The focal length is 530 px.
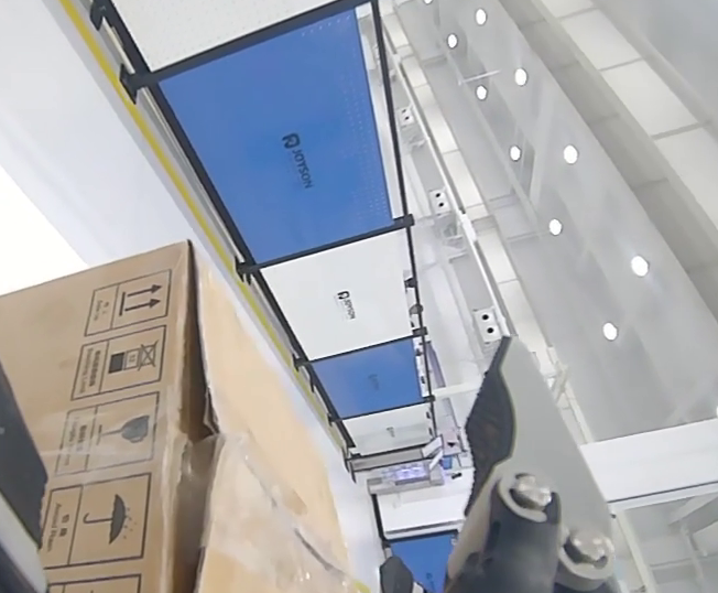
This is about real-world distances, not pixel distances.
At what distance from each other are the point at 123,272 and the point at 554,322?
24.231 ft

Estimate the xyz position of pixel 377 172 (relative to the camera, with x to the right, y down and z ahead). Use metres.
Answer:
(0.093, -0.671, 2.969)

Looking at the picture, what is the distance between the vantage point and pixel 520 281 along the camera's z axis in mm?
7559

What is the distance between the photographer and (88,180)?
168.6cm

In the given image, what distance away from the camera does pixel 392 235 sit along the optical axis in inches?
133.04

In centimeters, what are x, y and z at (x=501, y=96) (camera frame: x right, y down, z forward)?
(188.9, -271.4, 777.5)

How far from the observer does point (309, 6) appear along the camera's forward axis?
2.182 metres

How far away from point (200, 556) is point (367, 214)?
120.11 inches

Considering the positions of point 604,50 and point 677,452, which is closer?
point 677,452

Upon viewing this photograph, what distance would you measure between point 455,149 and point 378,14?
573.8 centimetres

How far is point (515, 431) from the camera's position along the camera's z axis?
0.100 m

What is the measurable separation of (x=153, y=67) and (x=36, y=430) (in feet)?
7.753

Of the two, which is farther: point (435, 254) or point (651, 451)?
point (435, 254)

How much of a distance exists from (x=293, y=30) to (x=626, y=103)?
493.8cm

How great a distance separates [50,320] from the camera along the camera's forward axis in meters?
0.264

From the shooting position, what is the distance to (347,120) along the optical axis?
266.0cm

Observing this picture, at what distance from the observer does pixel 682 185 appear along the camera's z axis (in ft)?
18.748

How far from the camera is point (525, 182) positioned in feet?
25.597

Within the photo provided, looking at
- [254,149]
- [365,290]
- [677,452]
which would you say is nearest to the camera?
[254,149]

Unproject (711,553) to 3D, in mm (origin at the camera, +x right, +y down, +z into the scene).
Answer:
(3788, 2784, 6236)

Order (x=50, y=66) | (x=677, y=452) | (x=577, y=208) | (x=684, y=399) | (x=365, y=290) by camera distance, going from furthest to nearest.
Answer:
(x=577, y=208) → (x=684, y=399) → (x=677, y=452) → (x=365, y=290) → (x=50, y=66)

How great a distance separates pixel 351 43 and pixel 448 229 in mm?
5103

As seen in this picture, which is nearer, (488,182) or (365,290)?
(365,290)
